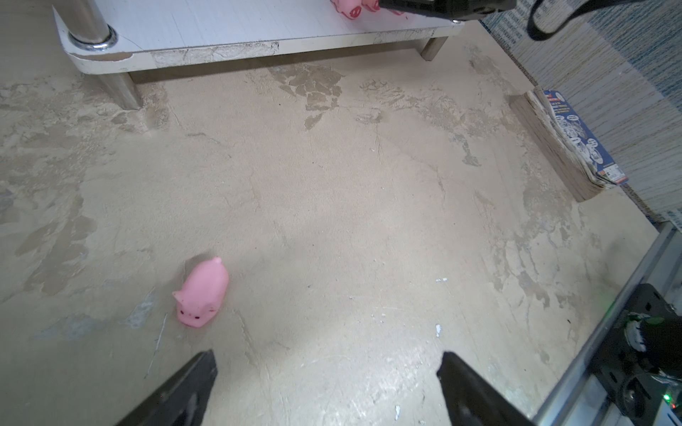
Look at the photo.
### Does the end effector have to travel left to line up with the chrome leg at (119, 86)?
yes

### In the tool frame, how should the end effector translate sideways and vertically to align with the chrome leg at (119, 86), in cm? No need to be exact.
19 cm left and 8 cm up

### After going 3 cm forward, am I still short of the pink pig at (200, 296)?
yes

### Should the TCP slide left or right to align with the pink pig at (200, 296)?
left

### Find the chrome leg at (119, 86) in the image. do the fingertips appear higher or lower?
lower

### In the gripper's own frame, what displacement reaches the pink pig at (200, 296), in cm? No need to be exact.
9 cm left, 5 cm down and 7 cm forward

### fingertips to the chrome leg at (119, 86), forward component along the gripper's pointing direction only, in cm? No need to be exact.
18 cm

